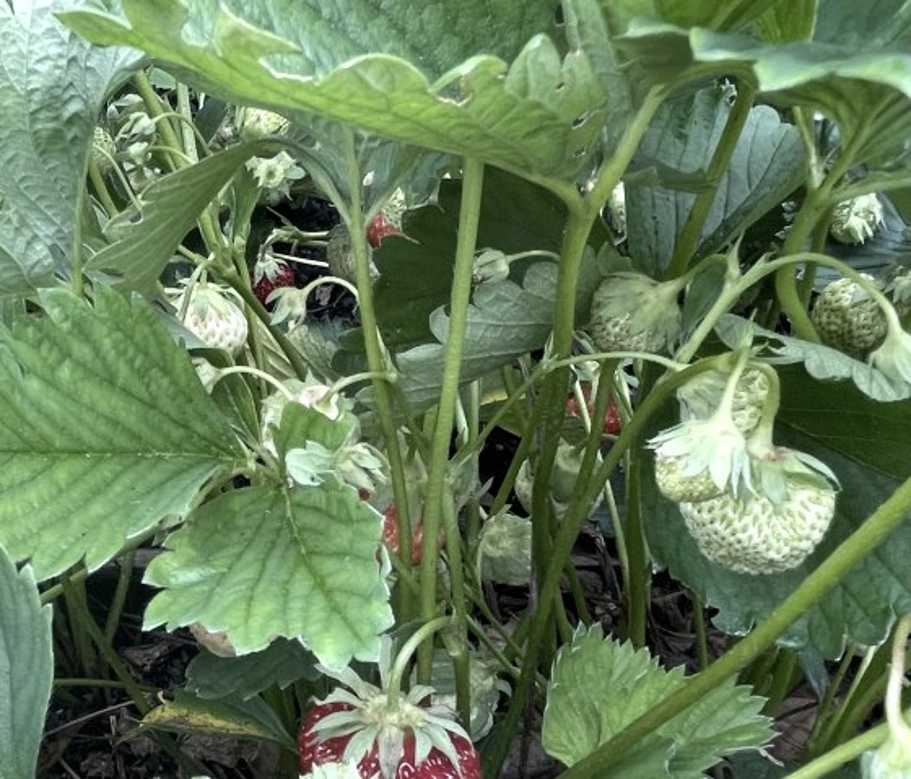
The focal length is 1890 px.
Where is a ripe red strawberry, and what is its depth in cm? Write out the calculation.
Location: (394, 535)
Edges: (383, 513), (422, 558)
Size in the image = √((422 − 383)² + (558 − 513)²) = 60 px
Physical size ≈ 1.6 cm
Depth = focal length × physical size ÷ size in the image = 1890 × 1.6 ÷ 60 = 50.4 cm
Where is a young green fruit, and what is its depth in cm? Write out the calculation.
Location: (762, 527)
Edges: (693, 537), (832, 517)
Size in the image = √((832 − 693)² + (537 − 517)²) = 140 px
Physical size ≈ 3.1 cm
Depth = focal length × physical size ÷ size in the image = 1890 × 3.1 ÷ 140 = 41.9 cm
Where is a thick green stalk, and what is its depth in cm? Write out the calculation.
Location: (448, 392)
Edges: (418, 675), (472, 158)
Size in the image = √((472 − 418)² + (675 − 158)²) = 520 px
Physical size ≈ 11.4 cm
Depth = focal length × physical size ÷ size in the image = 1890 × 11.4 ÷ 520 = 41.4 cm
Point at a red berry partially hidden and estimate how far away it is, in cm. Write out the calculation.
Location: (589, 404)
Edges: (568, 397), (620, 425)
Size in the image = √((620 − 568)² + (425 − 397)²) = 59 px
Physical size ≈ 1.9 cm
Depth = focal length × physical size ÷ size in the image = 1890 × 1.9 ÷ 59 = 60.9 cm
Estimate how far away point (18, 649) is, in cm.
40.2
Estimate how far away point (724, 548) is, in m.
0.430
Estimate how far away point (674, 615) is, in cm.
73.6
